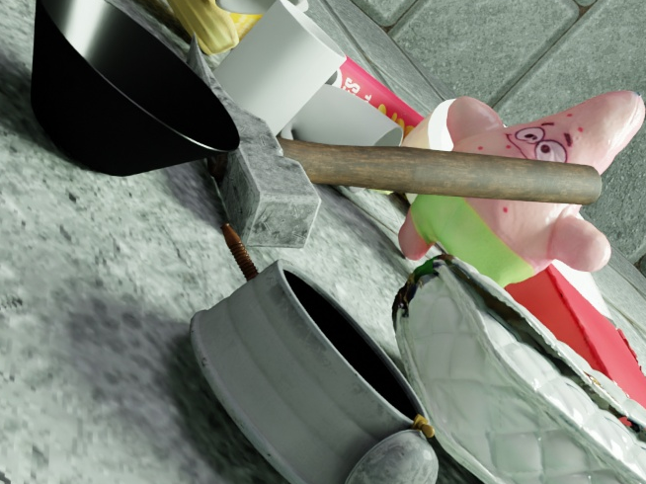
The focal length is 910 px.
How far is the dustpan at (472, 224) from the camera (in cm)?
96.3
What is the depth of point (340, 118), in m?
0.744
